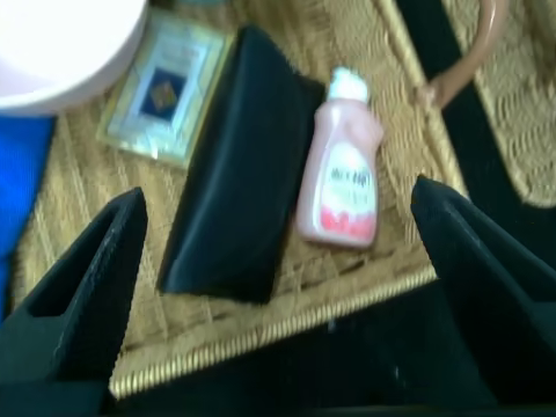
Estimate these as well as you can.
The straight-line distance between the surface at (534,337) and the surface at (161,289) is 0.179 meters.
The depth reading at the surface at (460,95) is 0.310 meters.
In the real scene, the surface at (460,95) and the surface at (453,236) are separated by 0.251 meters, point to point.
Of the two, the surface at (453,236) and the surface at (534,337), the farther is the surface at (453,236).
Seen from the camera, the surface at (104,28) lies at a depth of 0.221 meters.
